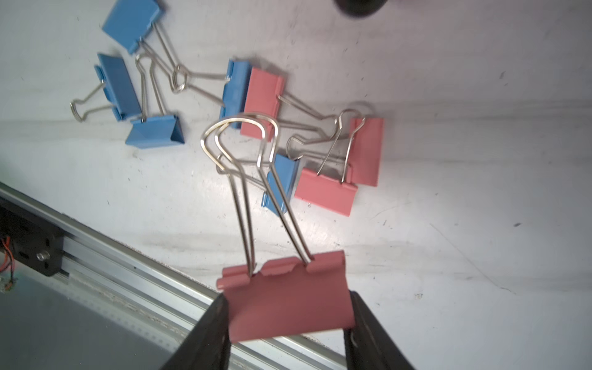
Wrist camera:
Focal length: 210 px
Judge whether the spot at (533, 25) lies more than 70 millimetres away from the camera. yes
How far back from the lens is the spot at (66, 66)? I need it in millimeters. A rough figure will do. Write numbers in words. one hundred ninety-nine millimetres
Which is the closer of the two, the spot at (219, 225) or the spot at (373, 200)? the spot at (373, 200)
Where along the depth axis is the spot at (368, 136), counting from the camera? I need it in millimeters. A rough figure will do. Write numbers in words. one hundred fifty-six millimetres
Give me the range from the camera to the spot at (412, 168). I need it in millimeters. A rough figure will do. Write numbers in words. one hundred sixty-six millimetres
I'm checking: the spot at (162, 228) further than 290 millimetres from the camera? no
